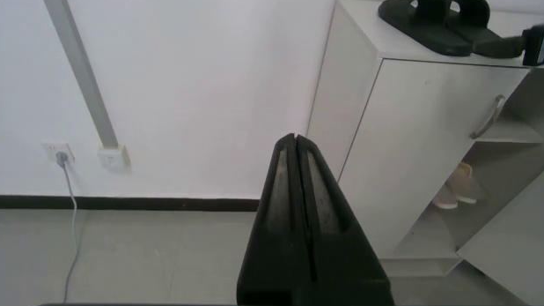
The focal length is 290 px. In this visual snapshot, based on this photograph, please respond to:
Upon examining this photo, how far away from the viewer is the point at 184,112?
717 mm

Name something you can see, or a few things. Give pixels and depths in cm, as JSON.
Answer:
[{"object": "metal handle", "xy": [492, 120], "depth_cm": 44.8}]

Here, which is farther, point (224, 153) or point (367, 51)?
point (224, 153)

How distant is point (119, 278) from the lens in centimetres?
81.0

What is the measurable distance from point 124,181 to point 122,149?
143 millimetres

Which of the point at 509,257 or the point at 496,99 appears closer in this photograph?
the point at 496,99

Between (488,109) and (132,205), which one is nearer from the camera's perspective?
(488,109)

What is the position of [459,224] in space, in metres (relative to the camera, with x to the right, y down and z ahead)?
(0.541, 0.207, 0.828)

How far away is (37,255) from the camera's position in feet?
2.729

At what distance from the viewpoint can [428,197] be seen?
0.597 m

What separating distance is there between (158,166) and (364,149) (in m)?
0.603

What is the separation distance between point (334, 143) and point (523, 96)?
481 mm

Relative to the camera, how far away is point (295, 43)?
2.037 feet

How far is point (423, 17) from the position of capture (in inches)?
17.91

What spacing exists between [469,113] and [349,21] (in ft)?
0.796

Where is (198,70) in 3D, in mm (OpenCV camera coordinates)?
(-165, -185, 647)

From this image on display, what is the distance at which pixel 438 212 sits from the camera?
910 millimetres

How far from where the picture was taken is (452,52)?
38.3cm
